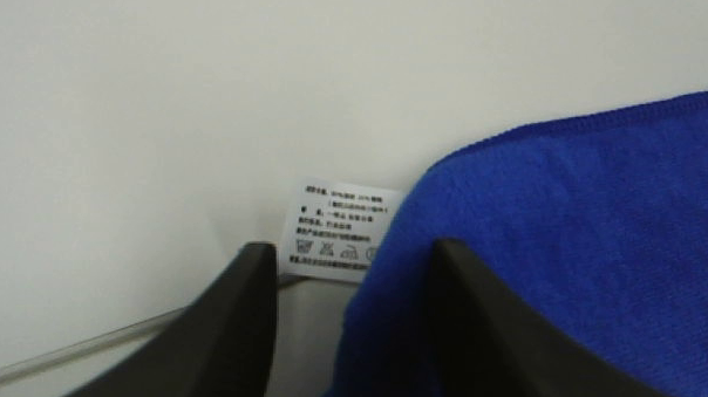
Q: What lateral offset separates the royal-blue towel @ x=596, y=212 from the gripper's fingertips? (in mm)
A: 72 millimeters right
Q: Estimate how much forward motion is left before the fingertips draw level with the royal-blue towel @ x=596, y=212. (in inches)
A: ~1.8 inches
